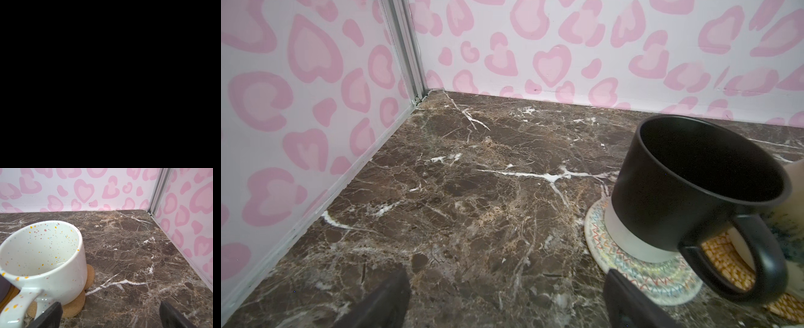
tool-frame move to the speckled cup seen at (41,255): 11.1 cm to the left, 0.3 cm up, 8.4 cm forward.
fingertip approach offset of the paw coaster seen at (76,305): 4.7 cm.
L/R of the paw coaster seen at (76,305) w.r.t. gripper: Left.
